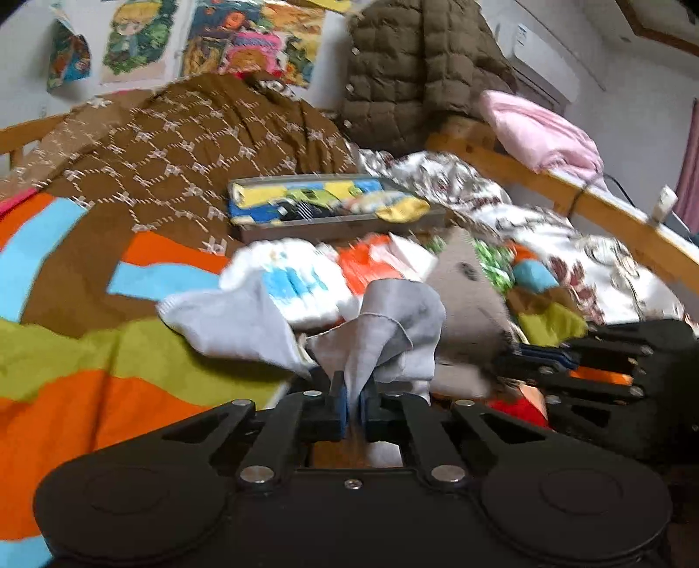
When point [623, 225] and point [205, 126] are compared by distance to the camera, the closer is point [623, 225].
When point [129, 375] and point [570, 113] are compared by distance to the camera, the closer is point [129, 375].
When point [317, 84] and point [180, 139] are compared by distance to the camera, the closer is point [180, 139].
